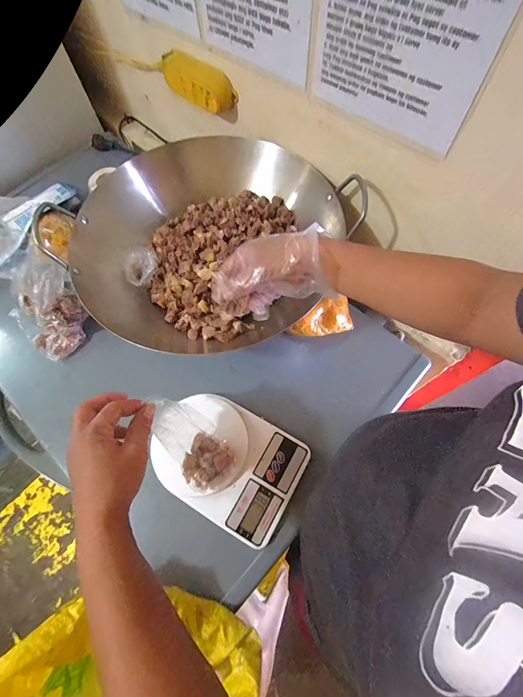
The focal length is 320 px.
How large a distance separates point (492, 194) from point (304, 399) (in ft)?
1.181

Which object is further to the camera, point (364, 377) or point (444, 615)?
point (364, 377)

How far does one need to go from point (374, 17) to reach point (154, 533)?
0.703 m

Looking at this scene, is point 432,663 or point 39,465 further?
point 39,465

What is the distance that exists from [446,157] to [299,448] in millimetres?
424

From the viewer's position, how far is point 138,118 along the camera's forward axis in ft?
2.757

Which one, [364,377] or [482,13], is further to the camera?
[364,377]

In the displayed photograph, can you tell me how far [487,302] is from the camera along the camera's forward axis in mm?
294

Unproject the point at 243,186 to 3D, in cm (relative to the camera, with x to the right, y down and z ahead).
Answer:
(-3.6, -32.0, 62.4)

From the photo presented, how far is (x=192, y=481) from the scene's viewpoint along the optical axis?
16.22 inches

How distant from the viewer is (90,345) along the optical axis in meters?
0.566

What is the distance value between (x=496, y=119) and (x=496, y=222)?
0.114 m

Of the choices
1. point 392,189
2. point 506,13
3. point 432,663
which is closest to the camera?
point 432,663

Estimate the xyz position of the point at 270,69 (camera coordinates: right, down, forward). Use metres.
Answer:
(0.014, -0.427, 0.482)

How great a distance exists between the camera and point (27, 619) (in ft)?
3.588

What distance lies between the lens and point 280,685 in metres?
1.011

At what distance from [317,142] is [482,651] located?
0.597 m

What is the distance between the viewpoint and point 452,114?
13.94 inches

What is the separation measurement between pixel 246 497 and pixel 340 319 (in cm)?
30.9

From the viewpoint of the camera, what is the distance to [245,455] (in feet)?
1.476

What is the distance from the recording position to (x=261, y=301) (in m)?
0.408

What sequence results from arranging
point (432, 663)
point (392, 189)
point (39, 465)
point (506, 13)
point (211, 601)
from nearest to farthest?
point (432, 663)
point (506, 13)
point (211, 601)
point (392, 189)
point (39, 465)

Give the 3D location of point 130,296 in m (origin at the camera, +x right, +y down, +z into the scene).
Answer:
(-0.223, -0.089, 0.536)
